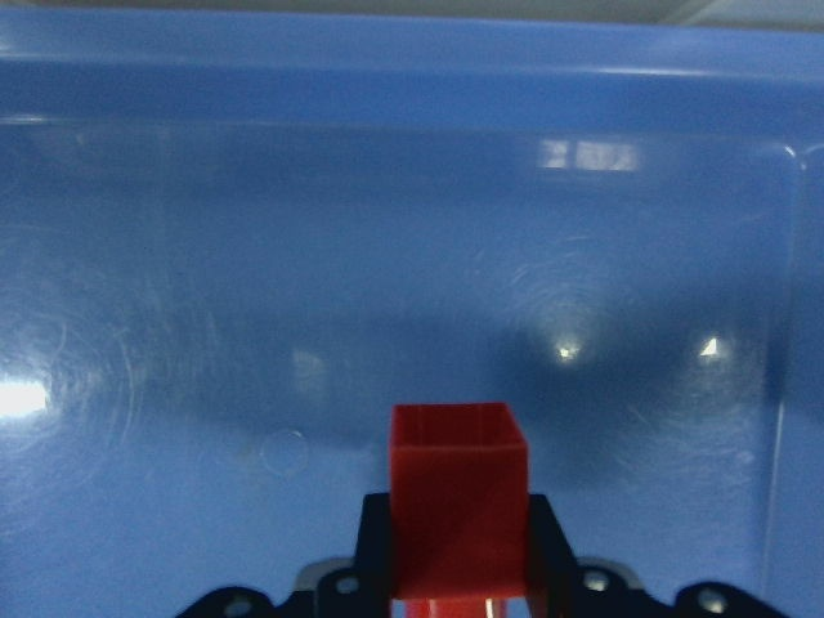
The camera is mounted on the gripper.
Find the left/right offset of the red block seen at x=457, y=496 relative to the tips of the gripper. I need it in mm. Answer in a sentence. I need to move sideways to line up with the red block seen at x=457, y=496, and the move is 2 millimeters left.
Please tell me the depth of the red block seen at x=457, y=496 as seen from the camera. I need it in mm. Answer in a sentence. The red block seen at x=457, y=496 is at a depth of 144 millimeters.
